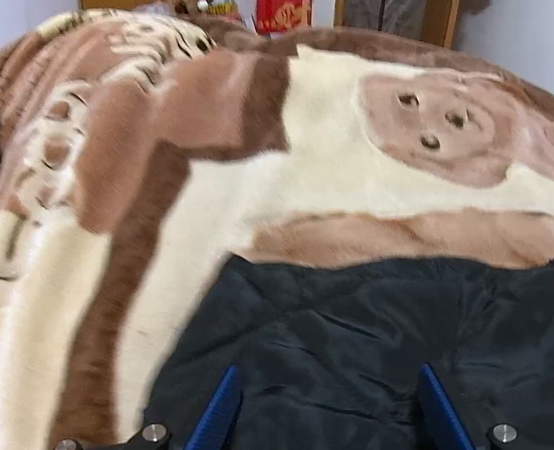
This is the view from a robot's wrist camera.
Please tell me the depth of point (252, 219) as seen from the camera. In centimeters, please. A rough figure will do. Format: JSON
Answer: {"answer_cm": 32}
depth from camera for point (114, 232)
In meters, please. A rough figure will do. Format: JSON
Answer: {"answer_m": 0.32}
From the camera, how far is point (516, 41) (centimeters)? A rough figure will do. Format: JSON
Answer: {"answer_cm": 142}
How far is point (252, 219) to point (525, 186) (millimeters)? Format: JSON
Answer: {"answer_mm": 362}
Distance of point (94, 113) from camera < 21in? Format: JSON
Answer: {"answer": true}
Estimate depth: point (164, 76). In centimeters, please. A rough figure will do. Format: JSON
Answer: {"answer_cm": 47}
